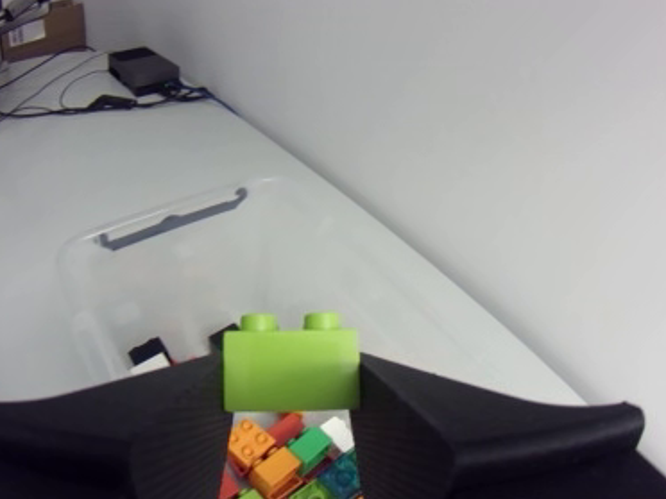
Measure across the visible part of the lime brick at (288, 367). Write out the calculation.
True size ≈ 2.0 cm
Opposite edges: (288, 329), (288, 412)
Size in the image = 412 − 329 = 83 px
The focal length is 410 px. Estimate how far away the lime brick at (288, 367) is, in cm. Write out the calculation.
Distance = focal length × true size / size in the image = 410 × 2.0 / 83 = 9.9 cm
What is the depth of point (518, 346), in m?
0.448
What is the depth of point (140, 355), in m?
0.314
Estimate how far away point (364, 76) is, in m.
0.527
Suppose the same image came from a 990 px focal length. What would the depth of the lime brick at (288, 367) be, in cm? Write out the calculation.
Distance = focal length × true size / size in the image = 990 × 2.0 / 83 = 23.9 cm
